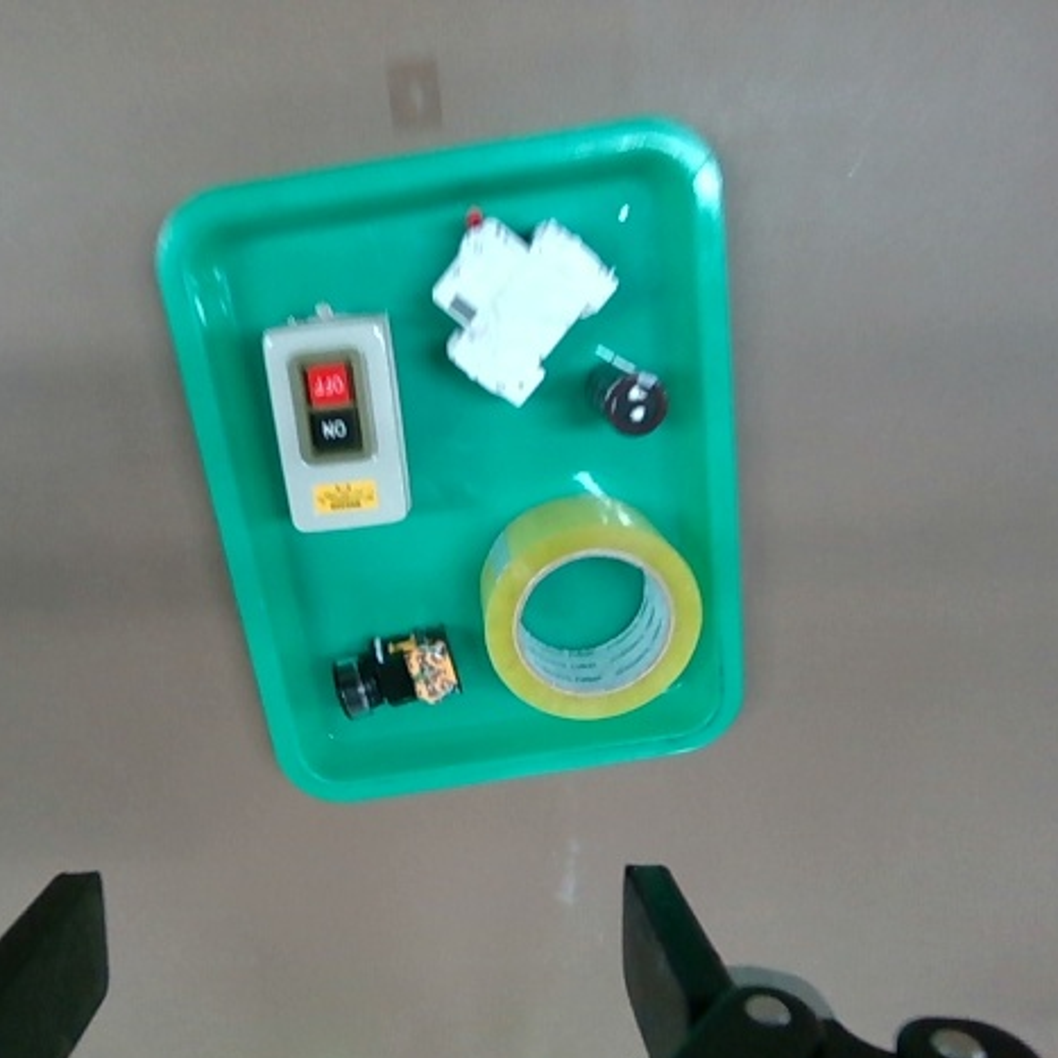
Would a sticker reading 'bigger of the pair' be misplaced if it went on the green tray @ column 359, row 239 rather than the tape?
=> No.
If the robot must push one through a tight opening, which is the safer choice, the green tray @ column 359, row 239 or the tape?
=> The tape.
To drag the green tray @ column 359, row 239 toward the centre of the photo, which way should it be pulled, left or right?
=> Right.
